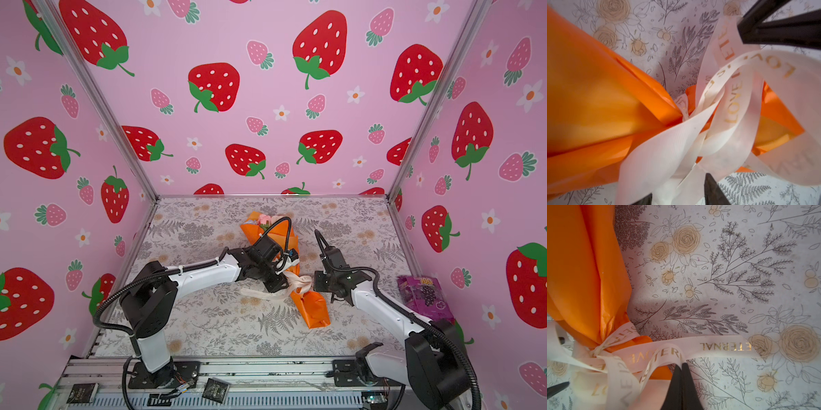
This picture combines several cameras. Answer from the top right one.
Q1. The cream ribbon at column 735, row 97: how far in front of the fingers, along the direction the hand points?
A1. about 2.5cm

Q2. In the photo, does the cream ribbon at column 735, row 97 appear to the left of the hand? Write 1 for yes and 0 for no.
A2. 0

